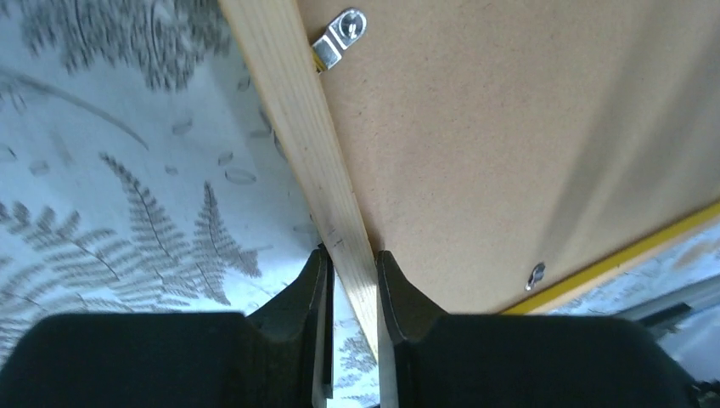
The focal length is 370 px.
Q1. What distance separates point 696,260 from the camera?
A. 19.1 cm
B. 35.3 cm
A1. B

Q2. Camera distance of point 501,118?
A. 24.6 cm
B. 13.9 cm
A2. B

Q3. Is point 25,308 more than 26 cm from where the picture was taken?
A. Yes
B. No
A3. B

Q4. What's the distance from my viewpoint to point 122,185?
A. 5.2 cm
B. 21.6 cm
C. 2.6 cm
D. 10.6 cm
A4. D

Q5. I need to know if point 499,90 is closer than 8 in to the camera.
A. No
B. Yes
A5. B

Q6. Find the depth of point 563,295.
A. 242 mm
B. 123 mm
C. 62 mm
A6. A

